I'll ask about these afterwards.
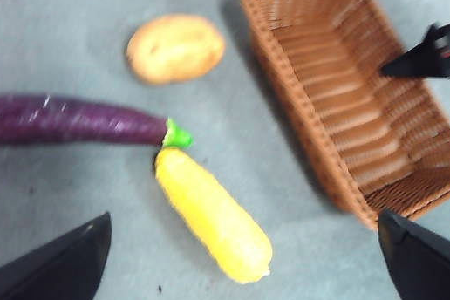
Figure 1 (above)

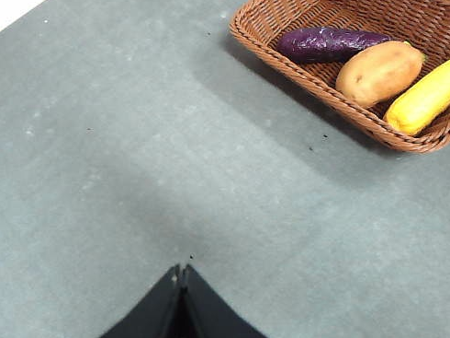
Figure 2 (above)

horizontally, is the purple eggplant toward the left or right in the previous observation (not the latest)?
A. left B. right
A
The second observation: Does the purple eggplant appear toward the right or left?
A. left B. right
B
